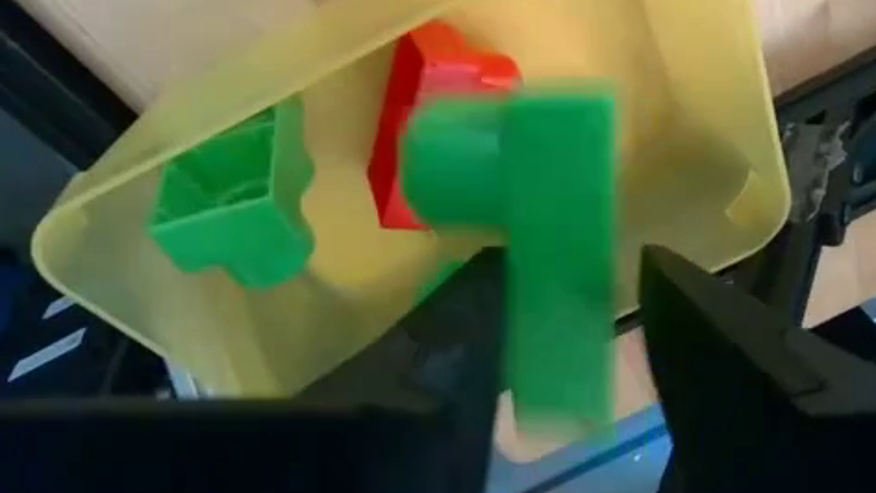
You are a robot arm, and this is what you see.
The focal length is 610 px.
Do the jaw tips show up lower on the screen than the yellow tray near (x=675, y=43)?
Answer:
yes
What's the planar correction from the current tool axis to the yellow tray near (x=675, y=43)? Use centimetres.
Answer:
right 4.2 cm, up 2.3 cm
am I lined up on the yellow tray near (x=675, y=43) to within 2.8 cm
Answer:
no
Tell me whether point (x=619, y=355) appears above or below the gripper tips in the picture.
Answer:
below
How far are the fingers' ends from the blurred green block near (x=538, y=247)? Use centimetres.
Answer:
1.3 cm
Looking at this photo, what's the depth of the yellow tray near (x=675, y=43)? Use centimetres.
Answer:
21.2 cm
